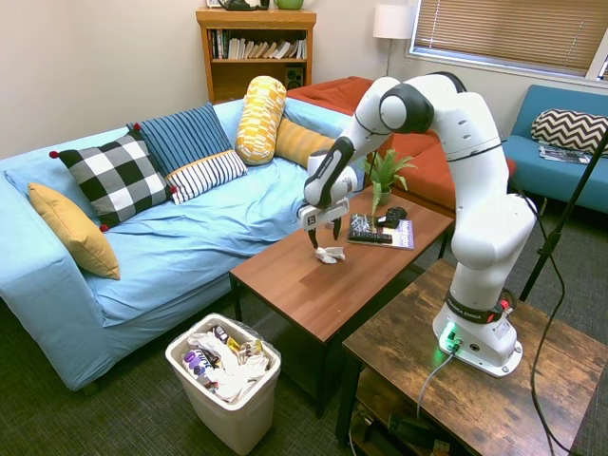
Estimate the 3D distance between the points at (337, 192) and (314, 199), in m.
0.07
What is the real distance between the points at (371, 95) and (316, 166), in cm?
33.2
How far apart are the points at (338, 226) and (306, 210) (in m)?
0.17
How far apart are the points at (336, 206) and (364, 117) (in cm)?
43.5
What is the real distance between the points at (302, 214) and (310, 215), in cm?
2.7
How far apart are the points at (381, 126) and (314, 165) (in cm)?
30.4
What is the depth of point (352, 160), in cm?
98.3
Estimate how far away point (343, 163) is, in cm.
98.4
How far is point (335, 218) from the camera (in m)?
1.32
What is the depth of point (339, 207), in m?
1.31
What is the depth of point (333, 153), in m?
0.99
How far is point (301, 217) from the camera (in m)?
1.24
